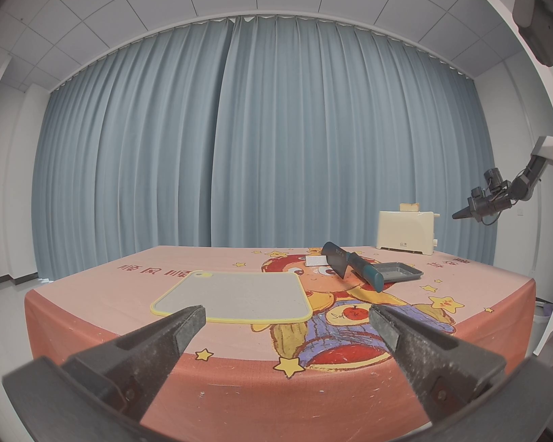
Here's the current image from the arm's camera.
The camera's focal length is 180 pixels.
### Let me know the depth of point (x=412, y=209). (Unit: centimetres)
Roughly 57.2 centimetres

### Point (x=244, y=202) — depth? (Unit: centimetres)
Roughly 118.0 centimetres

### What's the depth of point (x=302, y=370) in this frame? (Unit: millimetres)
Roughly 135 millimetres

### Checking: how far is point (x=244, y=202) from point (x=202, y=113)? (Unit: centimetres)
Roughly 75.0 centimetres

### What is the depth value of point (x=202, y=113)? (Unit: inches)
Roughly 44.4 inches

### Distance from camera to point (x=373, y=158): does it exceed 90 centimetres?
Yes

